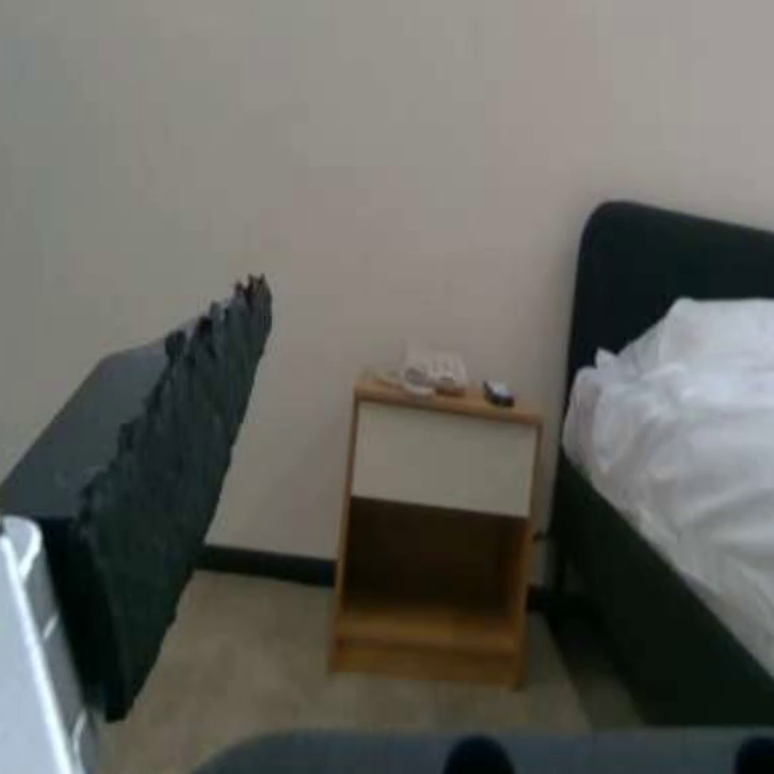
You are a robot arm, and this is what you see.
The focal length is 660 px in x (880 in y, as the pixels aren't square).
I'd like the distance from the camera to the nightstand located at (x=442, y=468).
Around 4.4 feet.

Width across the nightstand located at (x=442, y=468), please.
Around 1.3 feet.

